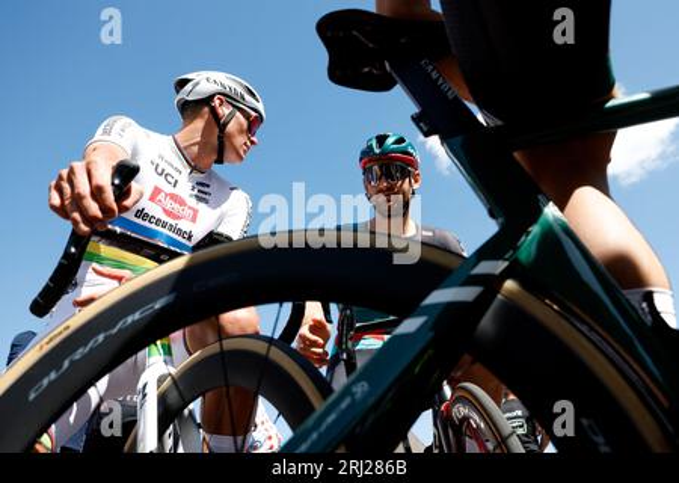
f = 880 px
Taking depth into account, the cyclist in white jersey at 165,225 and the bicycle handlebar at 77,249 are 1.1 m apart.
Taking depth into account, the spot at 595,213 and the spot at 331,257 are 0.5 m apart.
Taking depth into account, the spot at 211,361 and the spot at 623,397 are 1.0 m apart.
Depth comparison of the spot at 211,361 and the cyclist in white jersey at 165,225: the farther is the cyclist in white jersey at 165,225.
The camera is separated from the spot at 331,257 by 1.7 m.
The range from the camera to the bicycle handlebar at 77,249 is 1.9 m.
The spot at 595,213 sits 1.7 m from the camera.
